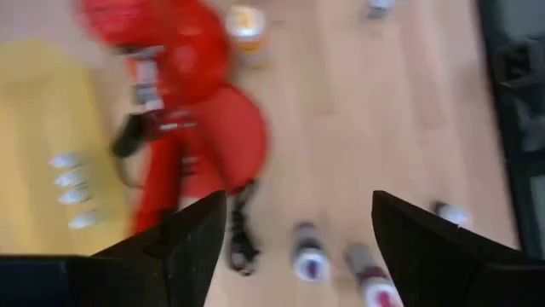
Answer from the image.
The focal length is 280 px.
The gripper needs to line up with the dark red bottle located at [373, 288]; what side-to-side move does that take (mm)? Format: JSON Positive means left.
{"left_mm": -81}

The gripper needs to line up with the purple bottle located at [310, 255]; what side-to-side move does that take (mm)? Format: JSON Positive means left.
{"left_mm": -23}

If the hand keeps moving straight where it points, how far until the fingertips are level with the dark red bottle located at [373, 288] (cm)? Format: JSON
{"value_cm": 10.2}

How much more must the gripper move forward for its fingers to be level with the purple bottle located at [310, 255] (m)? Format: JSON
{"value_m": 0.115}

